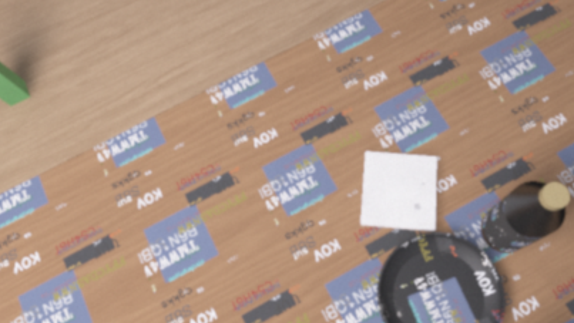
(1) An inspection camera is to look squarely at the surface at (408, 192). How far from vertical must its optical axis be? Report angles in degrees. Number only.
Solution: 0
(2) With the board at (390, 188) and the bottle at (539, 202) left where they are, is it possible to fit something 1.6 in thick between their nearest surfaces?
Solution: yes
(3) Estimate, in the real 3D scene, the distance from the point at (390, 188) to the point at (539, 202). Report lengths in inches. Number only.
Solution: 9.9
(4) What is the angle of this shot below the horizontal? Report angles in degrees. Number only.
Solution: 72
